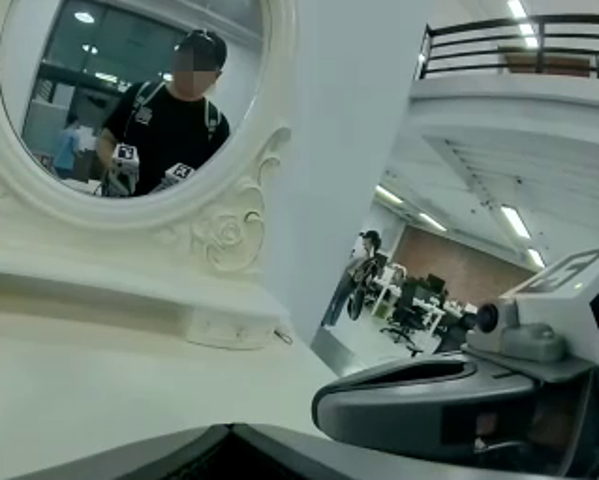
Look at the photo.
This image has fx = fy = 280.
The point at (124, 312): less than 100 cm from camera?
Yes.

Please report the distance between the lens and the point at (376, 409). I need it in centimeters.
Estimated at 11.2 cm.

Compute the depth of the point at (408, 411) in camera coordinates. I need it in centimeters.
The depth is 10.8 cm.

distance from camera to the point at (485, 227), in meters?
It's roughly 4.439 m from the lens.

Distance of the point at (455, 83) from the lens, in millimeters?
Roughly 2434 mm.

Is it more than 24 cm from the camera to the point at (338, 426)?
No.

